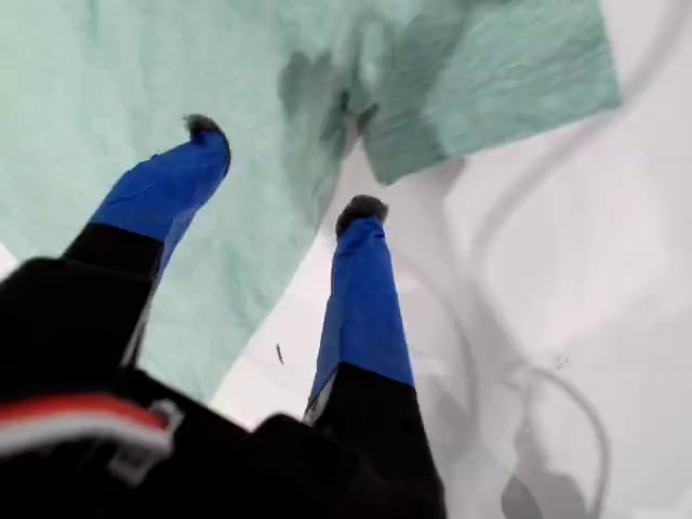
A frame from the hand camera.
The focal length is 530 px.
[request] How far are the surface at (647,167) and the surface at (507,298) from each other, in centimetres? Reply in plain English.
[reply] A straight line from the surface at (647,167) to the surface at (507,298) would be 8.2 centimetres long.
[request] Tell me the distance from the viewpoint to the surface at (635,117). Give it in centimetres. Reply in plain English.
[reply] The surface at (635,117) lies at roughly 18.2 centimetres from the camera.
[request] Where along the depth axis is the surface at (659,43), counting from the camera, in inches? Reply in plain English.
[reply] The surface at (659,43) appears at a camera distance of 6.7 inches.
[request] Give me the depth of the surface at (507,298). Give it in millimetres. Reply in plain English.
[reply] The camera sees the surface at (507,298) at a depth of 242 millimetres.
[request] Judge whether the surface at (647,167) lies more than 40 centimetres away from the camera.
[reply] no
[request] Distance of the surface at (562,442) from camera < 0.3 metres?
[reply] yes
